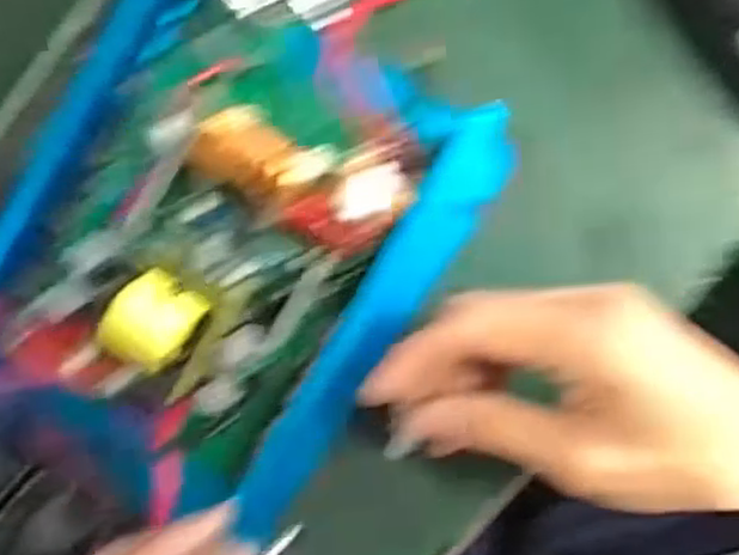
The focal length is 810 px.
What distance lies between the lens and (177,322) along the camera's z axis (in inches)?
12.40

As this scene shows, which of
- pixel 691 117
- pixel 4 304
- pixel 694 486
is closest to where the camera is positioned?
pixel 694 486

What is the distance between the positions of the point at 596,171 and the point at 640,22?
0.06m

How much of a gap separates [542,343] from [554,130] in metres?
0.14

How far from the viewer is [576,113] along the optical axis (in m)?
0.38

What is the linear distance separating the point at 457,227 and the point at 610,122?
9.4 cm

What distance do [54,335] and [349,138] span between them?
5.84 inches

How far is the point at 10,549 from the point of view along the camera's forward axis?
0.32 meters

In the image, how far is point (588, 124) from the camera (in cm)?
38.0

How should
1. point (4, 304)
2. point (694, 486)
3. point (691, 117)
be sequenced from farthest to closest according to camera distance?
point (691, 117) → point (4, 304) → point (694, 486)

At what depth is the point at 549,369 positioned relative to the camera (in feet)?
0.89

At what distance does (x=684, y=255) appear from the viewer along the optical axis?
1.229ft

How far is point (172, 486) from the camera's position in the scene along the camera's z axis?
33.0 cm

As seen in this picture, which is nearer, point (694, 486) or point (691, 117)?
point (694, 486)

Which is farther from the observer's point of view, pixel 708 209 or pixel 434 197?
pixel 708 209

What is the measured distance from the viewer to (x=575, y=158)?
380 mm

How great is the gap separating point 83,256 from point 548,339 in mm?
183

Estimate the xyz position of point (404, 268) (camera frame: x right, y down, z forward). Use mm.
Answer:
(14, -3, 329)

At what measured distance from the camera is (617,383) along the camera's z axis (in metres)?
0.27

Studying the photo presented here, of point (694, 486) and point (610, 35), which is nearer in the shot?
point (694, 486)

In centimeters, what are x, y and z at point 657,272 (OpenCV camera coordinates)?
(13.0, -0.1, 38.0)

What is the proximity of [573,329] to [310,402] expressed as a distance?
10.7 centimetres

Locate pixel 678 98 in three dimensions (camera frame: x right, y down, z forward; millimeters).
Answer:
(131, -75, 366)
